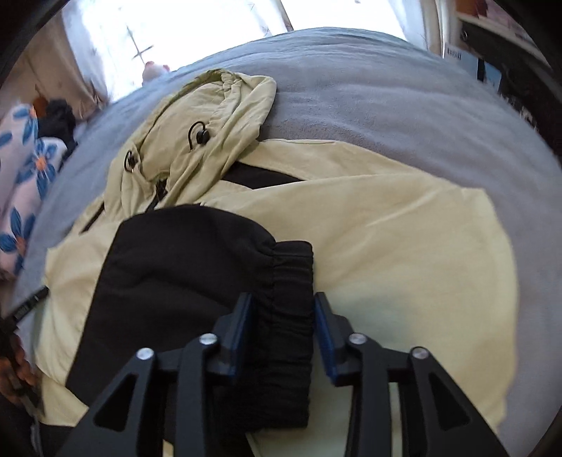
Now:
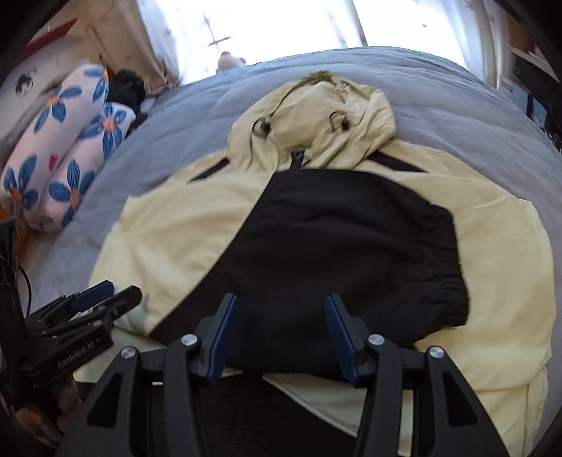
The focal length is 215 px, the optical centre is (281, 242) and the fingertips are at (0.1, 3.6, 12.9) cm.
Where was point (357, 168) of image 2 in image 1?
[201, 198]
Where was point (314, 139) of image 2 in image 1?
[171, 164]
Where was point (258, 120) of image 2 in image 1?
[128, 152]
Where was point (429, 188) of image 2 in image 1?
[291, 209]
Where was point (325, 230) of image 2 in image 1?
[141, 297]
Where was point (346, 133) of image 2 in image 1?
[203, 148]
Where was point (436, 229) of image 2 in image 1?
[275, 286]
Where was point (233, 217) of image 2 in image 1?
[92, 280]
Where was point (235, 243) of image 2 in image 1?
[92, 309]
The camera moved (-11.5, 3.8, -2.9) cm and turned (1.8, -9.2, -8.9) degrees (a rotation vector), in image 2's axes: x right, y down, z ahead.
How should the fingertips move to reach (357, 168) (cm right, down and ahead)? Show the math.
Same point in image 1: (201, 198)
Lens distortion: small
Corrected for the turn = (201, 198) rotated by (-1.8, 9.2, 8.9) degrees = (245, 198)
Parallax in x = 245 - 357 = -112 px
Pixels from centre = 245 - 281 = -36 px
Depth = (focal length * move right - pixels from centre * move ahead) / parallax = (215 * (-11.5) - (-36) * (-2.9)) / (-112) = (-2472.5 - 104.4) / (-112) = -2576.9 / (-112) = 23.0 cm
Right of the camera ~ 8.8 cm
Down from the camera ~ -8.5 cm
Offset = (right, down, depth) - fingertips = (8.8, -8.5, 23.0) - (0.1, 3.6, 12.9) = (8.7, -12.1, 10.1) cm
Between the fingers? no
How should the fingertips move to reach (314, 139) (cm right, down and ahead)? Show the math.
Same point in image 1: (171, 164)
Lens distortion: too large to triangulate
Estimated depth ~ 25.2 cm
Right of the camera ~ 4.3 cm
Down from the camera ~ -13.2 cm
Offset = (right, down, depth) - fingertips = (4.3, -13.2, 25.2) - (0.1, 3.6, 12.9) = (4.2, -16.8, 12.3) cm
Between the fingers? no
